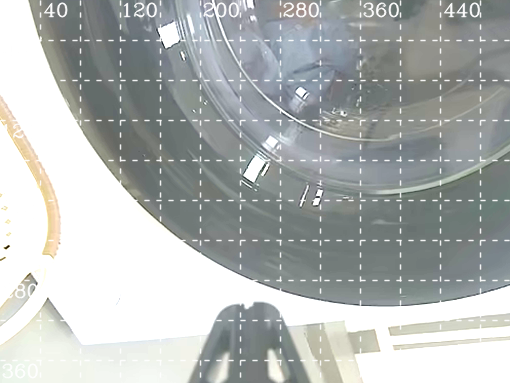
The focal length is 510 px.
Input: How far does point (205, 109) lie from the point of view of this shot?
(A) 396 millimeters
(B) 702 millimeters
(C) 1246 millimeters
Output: A
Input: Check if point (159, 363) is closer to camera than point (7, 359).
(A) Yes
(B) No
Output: B
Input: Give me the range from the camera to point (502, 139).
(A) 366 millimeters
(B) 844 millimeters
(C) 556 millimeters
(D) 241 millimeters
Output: A
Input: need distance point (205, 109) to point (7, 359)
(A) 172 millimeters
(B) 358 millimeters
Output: B
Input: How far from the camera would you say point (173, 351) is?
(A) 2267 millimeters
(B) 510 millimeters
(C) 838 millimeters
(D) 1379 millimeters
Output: C
